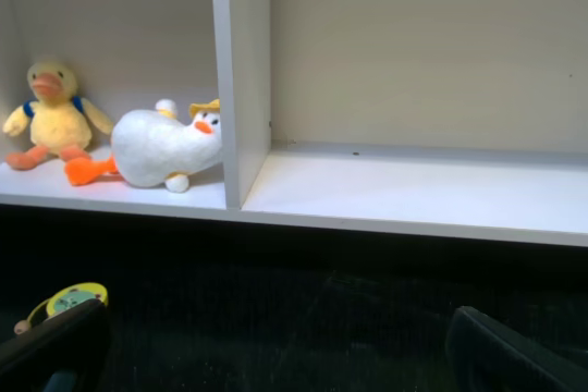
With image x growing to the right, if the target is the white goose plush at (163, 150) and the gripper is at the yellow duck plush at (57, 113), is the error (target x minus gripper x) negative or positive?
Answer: Positive
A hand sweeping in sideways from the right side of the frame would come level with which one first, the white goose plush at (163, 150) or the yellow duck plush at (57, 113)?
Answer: The white goose plush
